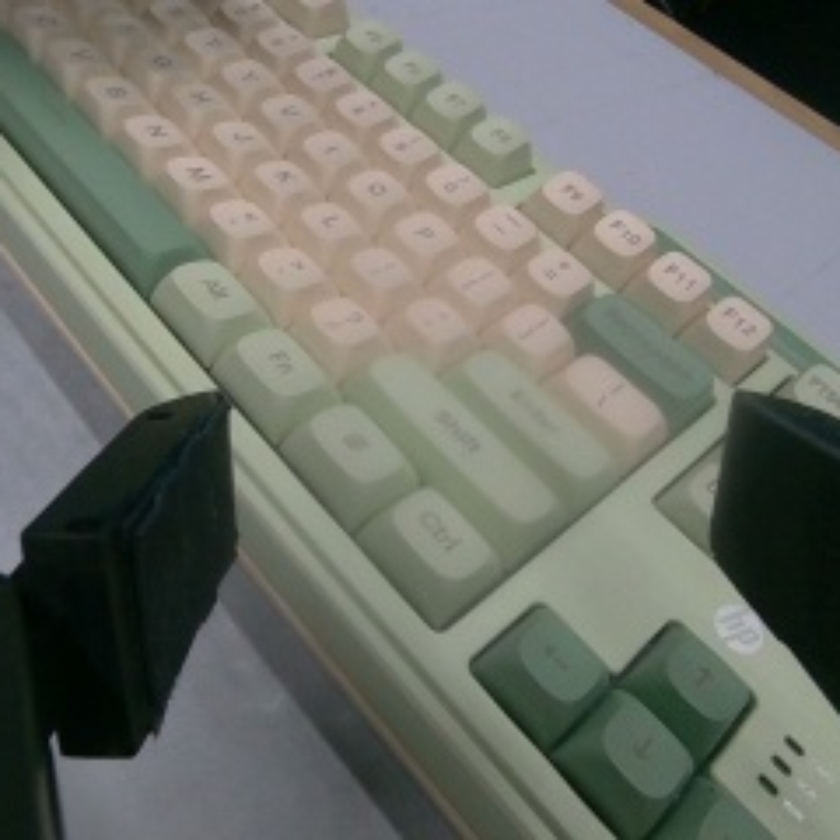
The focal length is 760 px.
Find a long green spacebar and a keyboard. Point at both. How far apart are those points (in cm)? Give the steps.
Long green spacebar: pixel (145, 239), depth ≈ 16.5 cm
Keyboard: pixel (299, 236), depth ≈ 18.2 cm
Offset in the image plane ≈ 3.1 cm
Depth offset = 18.2 - 16.5 = 1.7 cm
Distance = √(offset in the image plane² + depth offset²) = √(3.1² + 1.7²) = 3.5 cm
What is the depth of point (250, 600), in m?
0.150
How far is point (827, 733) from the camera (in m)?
0.137
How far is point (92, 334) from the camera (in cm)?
16.4
